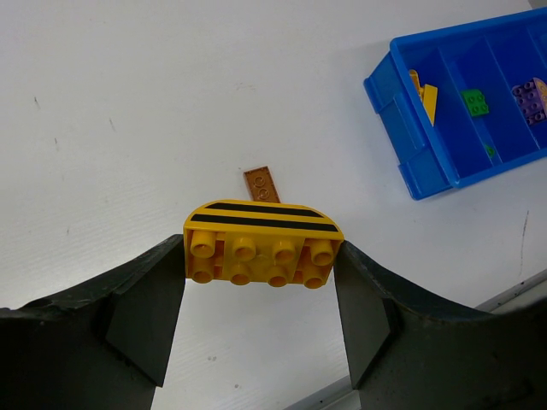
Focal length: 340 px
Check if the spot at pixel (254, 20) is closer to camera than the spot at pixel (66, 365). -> no
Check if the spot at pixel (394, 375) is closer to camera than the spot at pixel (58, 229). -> yes
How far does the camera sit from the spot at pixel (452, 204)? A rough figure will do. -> roughly 47 cm
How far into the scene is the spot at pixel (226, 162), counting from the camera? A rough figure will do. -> roughly 42 cm
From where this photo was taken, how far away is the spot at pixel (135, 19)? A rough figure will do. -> roughly 43 cm
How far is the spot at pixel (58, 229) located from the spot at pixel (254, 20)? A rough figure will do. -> roughly 37 cm
